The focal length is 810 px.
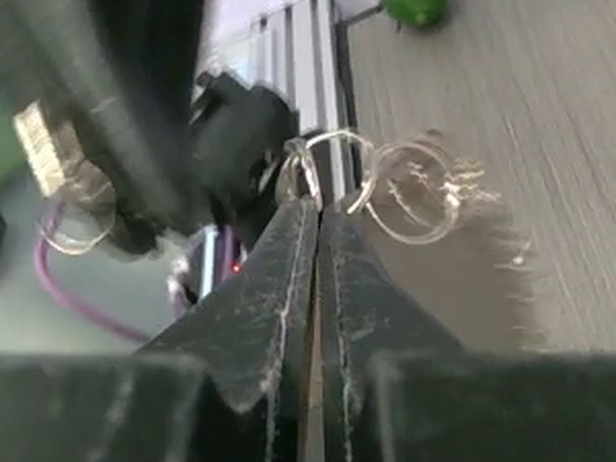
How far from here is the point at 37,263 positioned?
75.3 cm

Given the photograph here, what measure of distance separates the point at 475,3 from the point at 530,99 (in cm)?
13.8

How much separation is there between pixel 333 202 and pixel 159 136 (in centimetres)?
43.2

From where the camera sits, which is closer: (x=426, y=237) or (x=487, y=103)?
(x=426, y=237)

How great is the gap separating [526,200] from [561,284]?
0.231 ft

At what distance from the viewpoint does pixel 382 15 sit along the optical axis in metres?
0.726

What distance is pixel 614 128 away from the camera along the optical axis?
0.520 m

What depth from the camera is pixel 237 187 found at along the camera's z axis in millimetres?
504

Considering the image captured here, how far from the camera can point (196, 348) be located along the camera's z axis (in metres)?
0.084

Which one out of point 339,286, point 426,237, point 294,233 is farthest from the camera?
point 426,237

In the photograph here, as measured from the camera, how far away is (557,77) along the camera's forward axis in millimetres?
572

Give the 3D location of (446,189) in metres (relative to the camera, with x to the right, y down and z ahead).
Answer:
(0.097, -0.029, 0.564)

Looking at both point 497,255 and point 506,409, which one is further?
point 497,255

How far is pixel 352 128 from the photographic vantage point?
25.91 inches

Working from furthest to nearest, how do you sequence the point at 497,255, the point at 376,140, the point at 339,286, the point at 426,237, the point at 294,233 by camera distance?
the point at 376,140
the point at 426,237
the point at 497,255
the point at 294,233
the point at 339,286

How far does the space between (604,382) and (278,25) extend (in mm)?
798

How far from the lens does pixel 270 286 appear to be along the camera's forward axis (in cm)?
10.2

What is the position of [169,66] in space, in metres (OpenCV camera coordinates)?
(-0.035, -0.042, 0.201)

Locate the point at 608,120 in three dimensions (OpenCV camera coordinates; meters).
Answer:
(0.201, -0.074, 0.526)

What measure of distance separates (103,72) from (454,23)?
1.776 ft

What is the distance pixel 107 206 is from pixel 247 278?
8.6 centimetres

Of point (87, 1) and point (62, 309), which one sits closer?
point (87, 1)

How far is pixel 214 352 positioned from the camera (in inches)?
3.25
